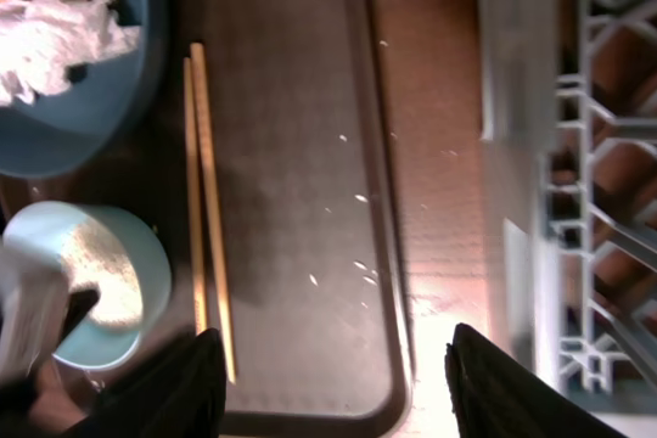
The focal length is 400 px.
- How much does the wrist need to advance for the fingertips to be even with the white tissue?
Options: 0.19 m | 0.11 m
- 0.19 m
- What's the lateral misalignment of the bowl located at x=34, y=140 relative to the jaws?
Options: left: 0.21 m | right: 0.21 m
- left: 0.21 m
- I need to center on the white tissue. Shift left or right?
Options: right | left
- left
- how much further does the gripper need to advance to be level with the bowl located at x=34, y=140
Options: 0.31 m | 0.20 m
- 0.20 m
